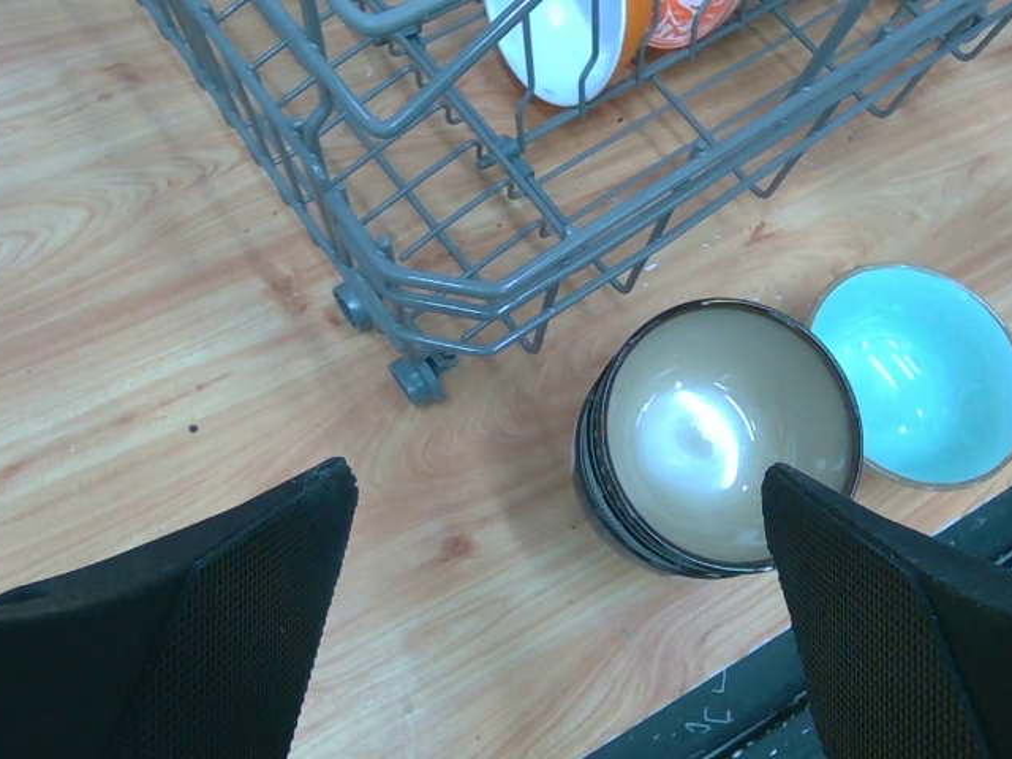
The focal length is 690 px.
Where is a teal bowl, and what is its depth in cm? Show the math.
Pixel: (917, 339)
Edge pixels: (884, 265), (974, 481)
Apparent span = √((974 − 884)² + (481 − 265)²) = 234 px
Actual span ≈ 11.7 cm
Depth = focal length × actual span ÷ apparent span = 690 × 11.7 ÷ 234 = 34.5 cm
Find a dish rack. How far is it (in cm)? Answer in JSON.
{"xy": [489, 201], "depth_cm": 40.8}
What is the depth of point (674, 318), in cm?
28.4
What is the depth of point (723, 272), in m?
0.414
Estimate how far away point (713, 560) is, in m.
0.263
